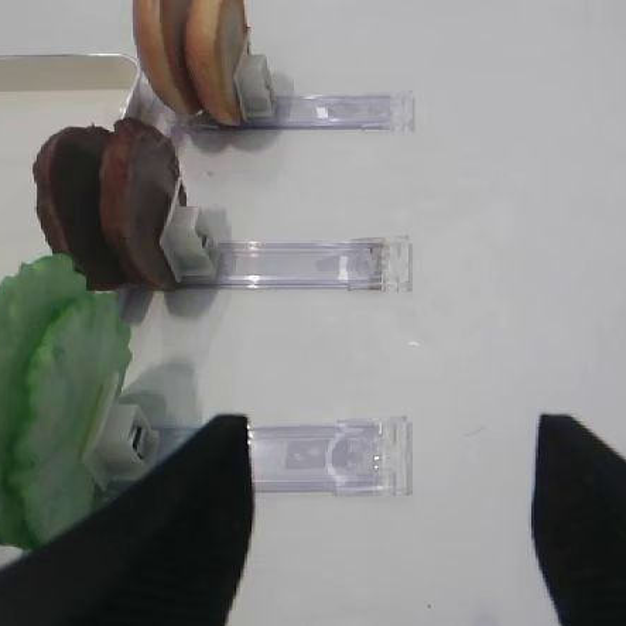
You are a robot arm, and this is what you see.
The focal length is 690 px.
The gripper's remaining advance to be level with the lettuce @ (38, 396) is twelve centimetres.
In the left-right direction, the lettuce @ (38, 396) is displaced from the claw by thirteen centimetres to the left.
